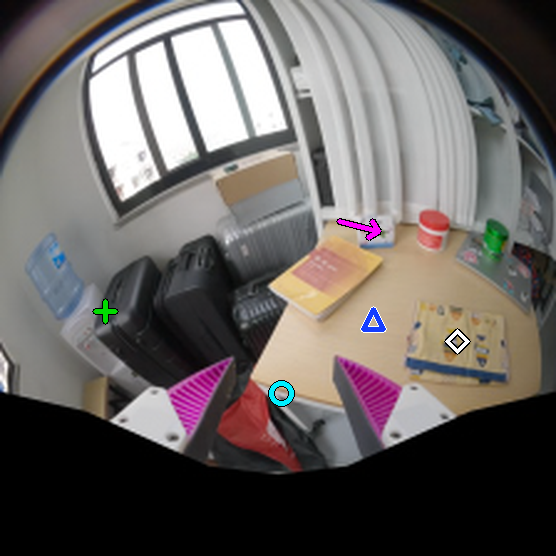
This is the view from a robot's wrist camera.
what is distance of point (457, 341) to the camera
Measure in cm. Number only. 28.0
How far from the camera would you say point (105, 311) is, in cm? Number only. 67.7
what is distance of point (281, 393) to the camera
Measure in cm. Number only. 34.3
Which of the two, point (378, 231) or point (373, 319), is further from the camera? point (378, 231)
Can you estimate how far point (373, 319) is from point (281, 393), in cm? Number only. 22.5
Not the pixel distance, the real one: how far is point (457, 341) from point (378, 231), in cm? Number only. 34.6
